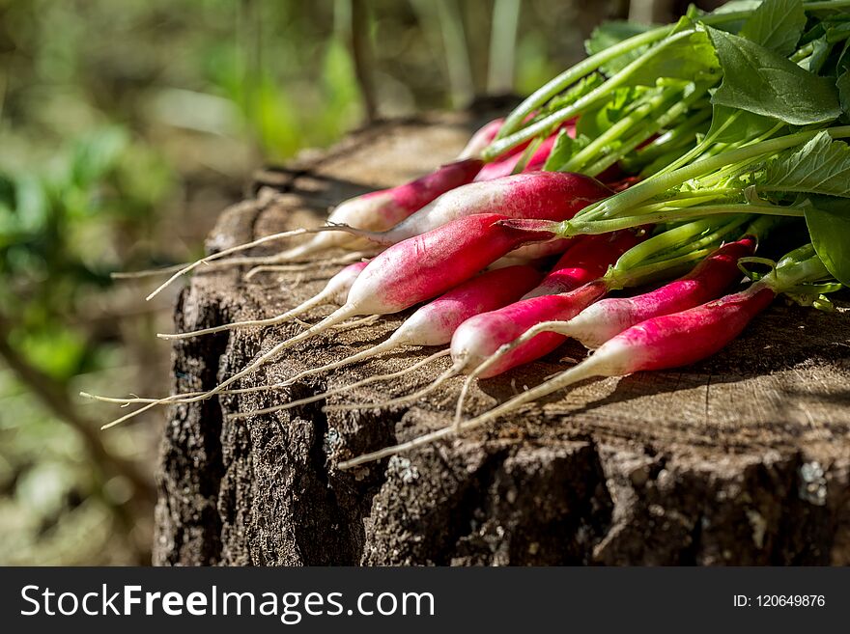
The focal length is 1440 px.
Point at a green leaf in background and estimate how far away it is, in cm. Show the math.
Position in the image: (771, 84)
Endpoints: (708, 32), (837, 116)
Span in pixels = sqrt((837 - 708)**2 + (116 - 32)**2) = 154 px
Actual span ~ 5.0 cm
Depth = focal length * actual span / span in pixels = 1440 * 5.0 / 154 = 46.8 cm
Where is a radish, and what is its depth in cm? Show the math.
Position in the image: (655, 344)
Endpoints: (342, 468), (825, 267)
Span in pixels = sqrt((825 - 342)**2 + (468 - 267)**2) = 523 px
Actual span ~ 16.0 cm
Depth = focal length * actual span / span in pixels = 1440 * 16.0 / 523 = 44.1 cm
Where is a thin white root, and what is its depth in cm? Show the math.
Position in the image: (488, 416)
Endpoints: (343, 470), (604, 362)
Span in pixels = sqrt((604 - 343)**2 + (470 - 362)**2) = 282 px
Actual span ~ 8.2 cm
Depth = focal length * actual span / span in pixels = 1440 * 8.2 / 282 = 41.9 cm
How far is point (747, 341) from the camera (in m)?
0.461
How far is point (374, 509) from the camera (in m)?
0.438
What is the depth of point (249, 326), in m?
0.484
